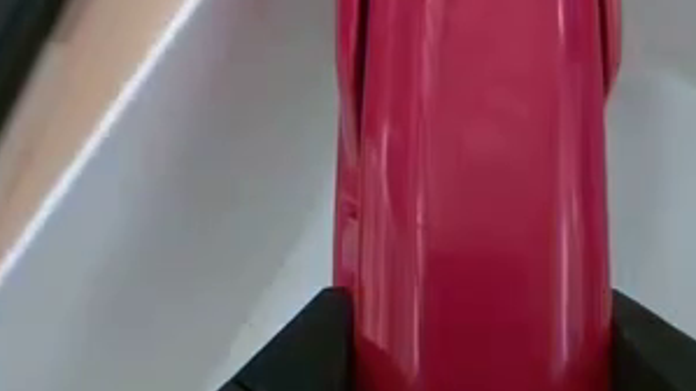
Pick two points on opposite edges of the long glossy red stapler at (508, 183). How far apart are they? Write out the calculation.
Real size ≈ 3.4 cm
Endpoints: (338, 182), (606, 185)
Size in pixels = √((606 − 338)² + (185 − 182)²) = 268 px
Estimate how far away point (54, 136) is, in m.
0.222
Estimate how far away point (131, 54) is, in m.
0.226
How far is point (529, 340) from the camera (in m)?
0.082
